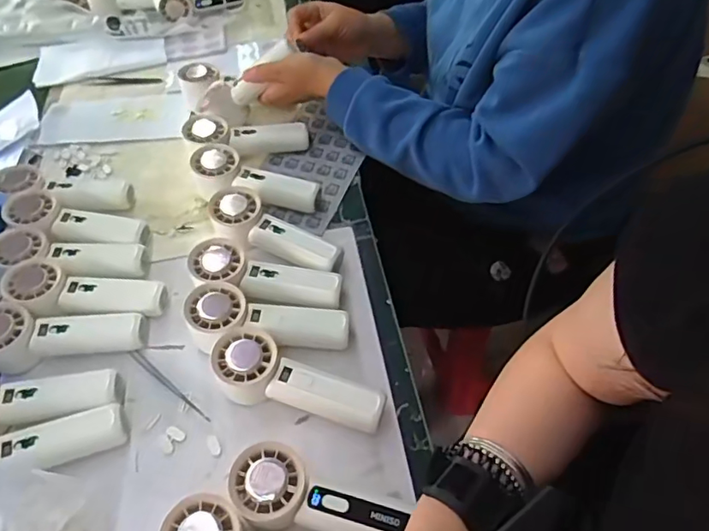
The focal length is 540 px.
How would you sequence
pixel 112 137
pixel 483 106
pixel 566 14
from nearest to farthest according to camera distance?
pixel 566 14 < pixel 483 106 < pixel 112 137

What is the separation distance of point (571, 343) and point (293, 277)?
0.27 m

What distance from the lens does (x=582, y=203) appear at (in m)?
0.73

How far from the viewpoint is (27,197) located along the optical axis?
632mm

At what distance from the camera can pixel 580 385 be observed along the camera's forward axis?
392mm

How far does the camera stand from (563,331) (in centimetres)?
40.1

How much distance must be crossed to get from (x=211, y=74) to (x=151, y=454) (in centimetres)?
53.1

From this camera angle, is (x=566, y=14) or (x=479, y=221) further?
(x=479, y=221)

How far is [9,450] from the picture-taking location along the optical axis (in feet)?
1.49

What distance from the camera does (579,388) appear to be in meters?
0.39

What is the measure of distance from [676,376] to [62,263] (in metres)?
0.86

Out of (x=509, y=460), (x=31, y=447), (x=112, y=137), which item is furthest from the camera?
(x=112, y=137)

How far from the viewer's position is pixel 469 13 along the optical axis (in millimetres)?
680

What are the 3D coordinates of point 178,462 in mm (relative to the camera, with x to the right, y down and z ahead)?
(-155, 174, 472)

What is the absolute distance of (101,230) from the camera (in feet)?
2.03

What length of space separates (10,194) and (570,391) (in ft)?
2.12

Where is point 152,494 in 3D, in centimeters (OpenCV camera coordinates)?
(-17.2, 19.5, 45.7)

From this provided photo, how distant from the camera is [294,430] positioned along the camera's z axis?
482 millimetres

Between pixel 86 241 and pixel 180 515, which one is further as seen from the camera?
pixel 86 241

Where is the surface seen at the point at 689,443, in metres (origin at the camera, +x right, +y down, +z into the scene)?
(0.507, 0.269, 0.811)

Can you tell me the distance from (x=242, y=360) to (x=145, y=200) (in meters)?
0.32

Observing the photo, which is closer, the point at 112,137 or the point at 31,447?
the point at 31,447

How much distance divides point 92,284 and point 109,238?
7.5 cm
